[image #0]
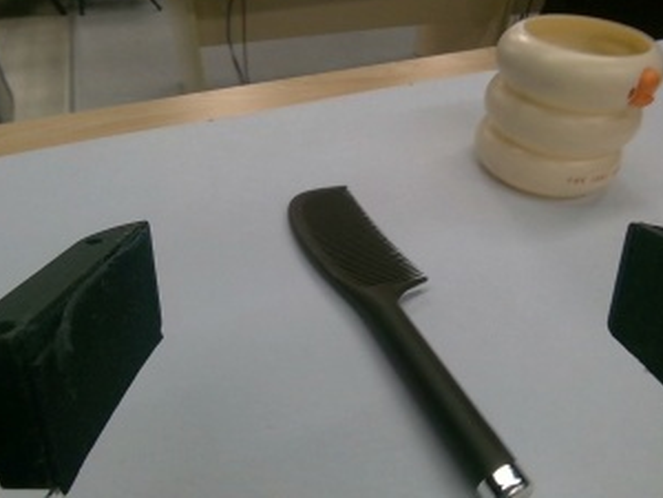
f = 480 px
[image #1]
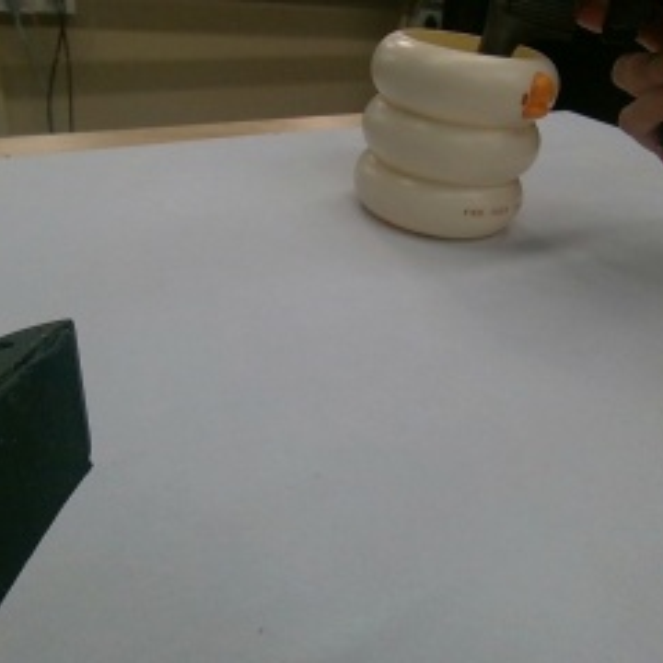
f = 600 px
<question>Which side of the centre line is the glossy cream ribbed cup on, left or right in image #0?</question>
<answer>right</answer>
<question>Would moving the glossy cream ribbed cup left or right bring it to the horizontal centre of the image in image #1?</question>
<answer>left</answer>
